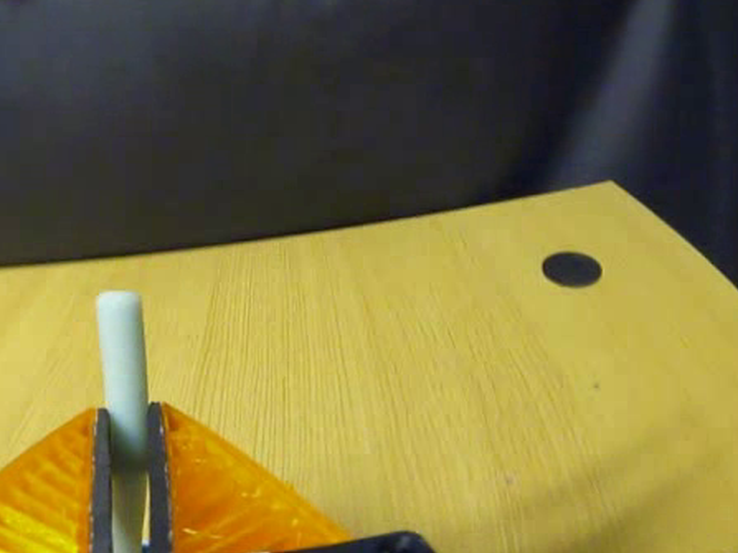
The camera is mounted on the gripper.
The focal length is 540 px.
Give the depth of the spot at pixel (60, 411) relative to the camera. Use inches. Leave out the unit.
13.0
Distance from camera: which is greater, the toothbrush handle at (121, 357) or the spot at pixel (448, 268)?
spot at pixel (448, 268)
Work out how far the spot at pixel (190, 88) is from the camera's viewpoint. Use inches. Leave out the unit.
17.2
What's the distance to the spot at pixel (311, 529) from the camera position (inches)? Leave out the unit.
3.8
What's farther from the viewpoint: the spot at pixel (61, 537) or the spot at pixel (274, 42)?
spot at pixel (274, 42)
Work out how far the spot at pixel (38, 456) is from the camera's viewpoint. Use inches. Leave out the unit.
4.0
